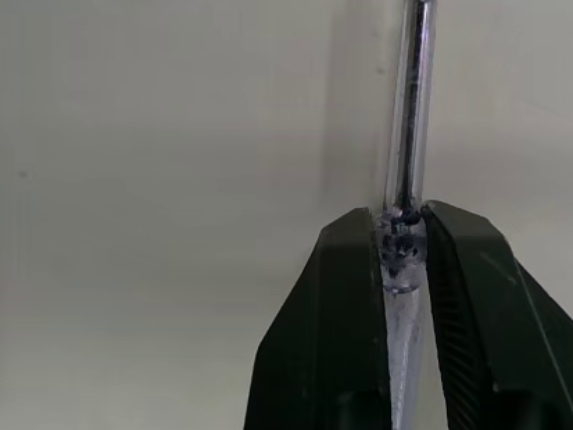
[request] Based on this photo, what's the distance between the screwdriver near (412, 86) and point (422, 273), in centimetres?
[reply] Around 3.6 cm.
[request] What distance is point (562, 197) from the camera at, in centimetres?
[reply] Around 9.5 cm.
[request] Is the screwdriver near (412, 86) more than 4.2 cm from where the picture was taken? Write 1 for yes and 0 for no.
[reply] 1
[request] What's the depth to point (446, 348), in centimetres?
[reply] Around 8.2 cm.
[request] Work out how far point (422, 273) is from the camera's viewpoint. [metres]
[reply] Around 0.104 m.
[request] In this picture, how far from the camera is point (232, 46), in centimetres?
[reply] Around 9.9 cm.
